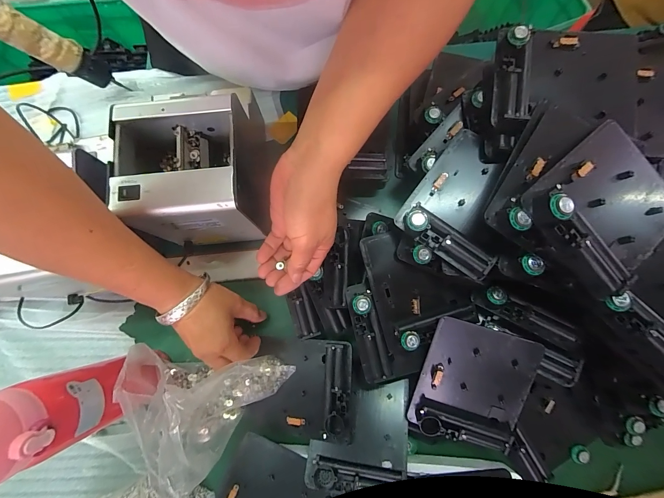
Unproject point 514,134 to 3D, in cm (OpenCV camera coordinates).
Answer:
(18.5, -11.6, 30.6)

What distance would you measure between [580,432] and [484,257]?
0.268m

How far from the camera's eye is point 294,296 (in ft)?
1.257

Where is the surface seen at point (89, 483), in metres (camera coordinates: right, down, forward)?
(-0.309, 0.298, 0.384)

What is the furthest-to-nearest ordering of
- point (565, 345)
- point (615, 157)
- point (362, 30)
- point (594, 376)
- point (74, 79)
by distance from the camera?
point (74, 79)
point (594, 376)
point (565, 345)
point (615, 157)
point (362, 30)

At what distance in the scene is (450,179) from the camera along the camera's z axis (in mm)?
329

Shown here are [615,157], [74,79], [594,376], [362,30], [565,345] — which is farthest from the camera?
[74,79]

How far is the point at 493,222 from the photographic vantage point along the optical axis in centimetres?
26.9

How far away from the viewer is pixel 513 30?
0.972 feet

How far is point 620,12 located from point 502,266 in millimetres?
782

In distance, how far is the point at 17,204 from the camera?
19.1cm

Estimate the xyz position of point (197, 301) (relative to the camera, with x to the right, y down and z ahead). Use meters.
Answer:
(-0.140, 0.055, 0.313)

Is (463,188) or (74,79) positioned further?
(74,79)

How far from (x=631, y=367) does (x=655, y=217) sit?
0.172 meters

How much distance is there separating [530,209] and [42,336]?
60.1 cm

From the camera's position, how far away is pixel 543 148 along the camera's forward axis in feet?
0.897

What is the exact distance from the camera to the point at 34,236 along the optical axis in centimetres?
19.9

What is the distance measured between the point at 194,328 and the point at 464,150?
0.347m

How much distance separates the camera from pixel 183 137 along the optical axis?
1.052ft

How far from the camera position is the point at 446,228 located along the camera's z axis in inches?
12.25

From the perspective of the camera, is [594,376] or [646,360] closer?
[646,360]

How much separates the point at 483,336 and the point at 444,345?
4.1 cm

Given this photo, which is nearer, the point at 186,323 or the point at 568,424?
the point at 186,323
